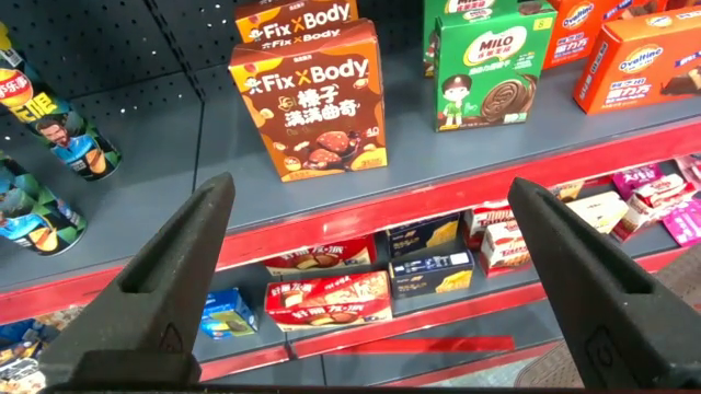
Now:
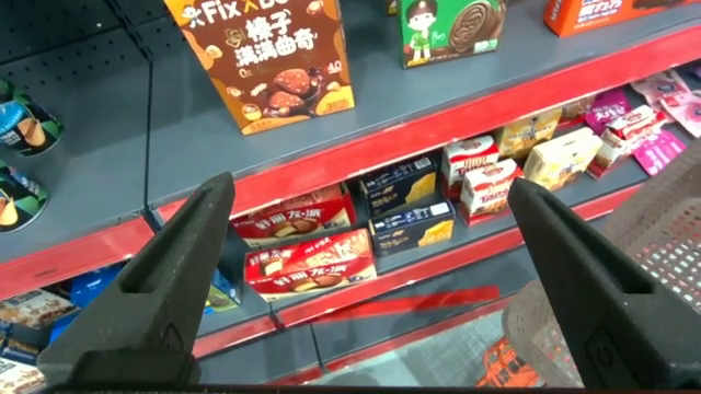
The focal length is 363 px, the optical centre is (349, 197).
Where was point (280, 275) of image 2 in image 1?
[299, 308]
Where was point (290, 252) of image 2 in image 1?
[311, 286]
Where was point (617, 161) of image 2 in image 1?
[643, 226]
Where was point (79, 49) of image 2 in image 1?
[143, 88]
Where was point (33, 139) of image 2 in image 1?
[96, 167]
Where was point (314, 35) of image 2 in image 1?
[357, 105]
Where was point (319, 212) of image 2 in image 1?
[341, 249]
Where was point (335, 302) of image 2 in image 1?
[349, 339]
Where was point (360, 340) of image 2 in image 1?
[369, 378]
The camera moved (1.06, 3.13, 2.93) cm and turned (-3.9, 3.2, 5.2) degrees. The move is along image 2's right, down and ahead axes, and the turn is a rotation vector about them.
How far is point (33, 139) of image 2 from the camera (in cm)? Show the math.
In image 1: (96, 167)
Lens distortion: small
Corrected for the turn = (96, 167) rotated by (3.9, -3.2, -5.2) degrees = (60, 165)
Parallax in x = 60 − 33 = 27 px
Pixels from centre = 60 − 349 = -289 px
Depth = (focal length × move right − pixels from centre × move ahead) / parallax = (363 × 1.06 − (-289) × 2.93) / 27 = (384.78 − (-846.77)) / 27 = 1231.55 / 27 = 45.6 cm
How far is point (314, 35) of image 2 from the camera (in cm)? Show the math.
In image 1: (357, 105)
Lens distortion: small
Corrected for the turn = (357, 105) rotated by (3.9, -3.2, -5.2) degrees = (327, 79)
Parallax in y = 79 − 35 = 44 px
Pixels from centre = 79 − 197 = -118 px
Depth = (focal length × move down − pixels from centre × move ahead) / parallax = (363 × 3.13 − (-118) × 2.93) / 44 = (1136.19 − (-345.74)) / 44 = 1481.93 / 44 = 33.7 cm
